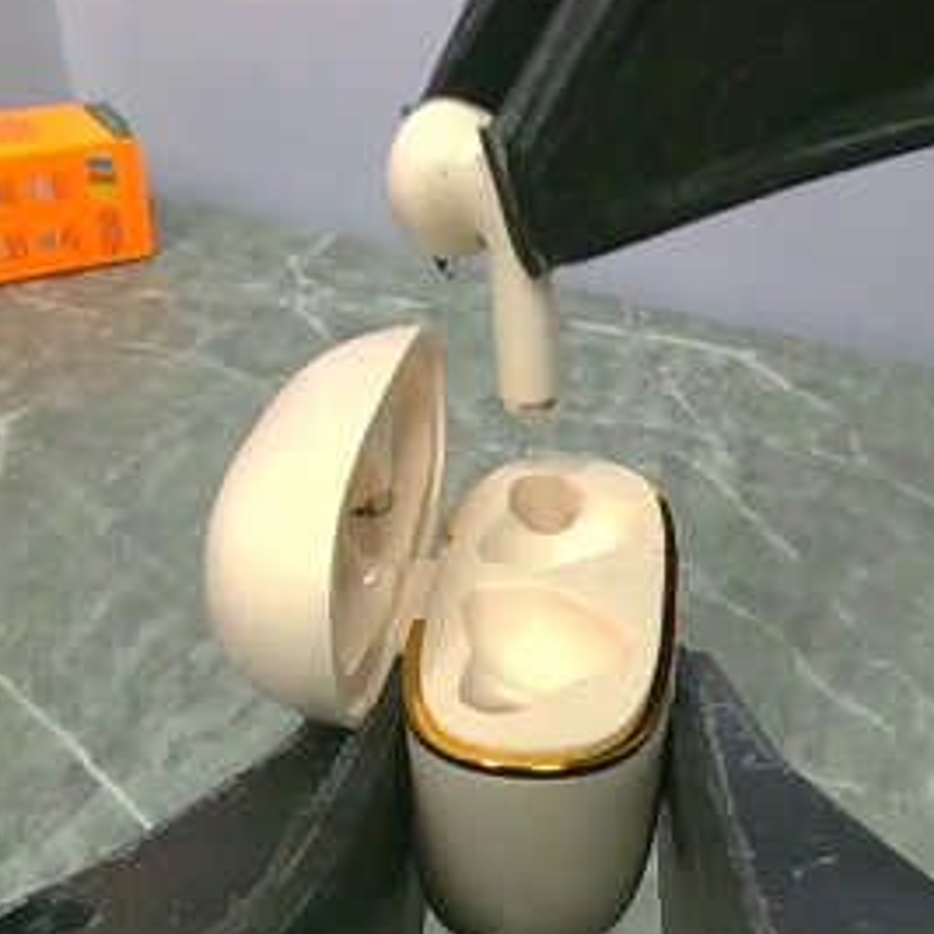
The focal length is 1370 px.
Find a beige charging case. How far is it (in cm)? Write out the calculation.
Location: (526, 620)
Endpoints: (290, 384), (652, 834)
Apparent size = sqrt((652 - 290)**2 + (834 - 384)**2) = 578 px
Real size ~ 5.0 cm
Depth = focal length * real size / apparent size = 1370 * 5.0 / 578 = 11.9 cm
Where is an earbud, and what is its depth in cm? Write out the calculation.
Location: (442, 166)
Endpoints: (420, 107), (533, 409)
Apparent size = sqrt((533 - 420)**2 + (409 - 107)**2) = 322 px
Real size ~ 3.2 cm
Depth = focal length * real size / apparent size = 1370 * 3.2 / 322 = 13.6 cm
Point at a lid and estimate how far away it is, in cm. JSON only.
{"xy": [323, 515], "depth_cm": 10.6}
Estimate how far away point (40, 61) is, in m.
0.88
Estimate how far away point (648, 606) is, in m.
0.12
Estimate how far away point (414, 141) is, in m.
0.13
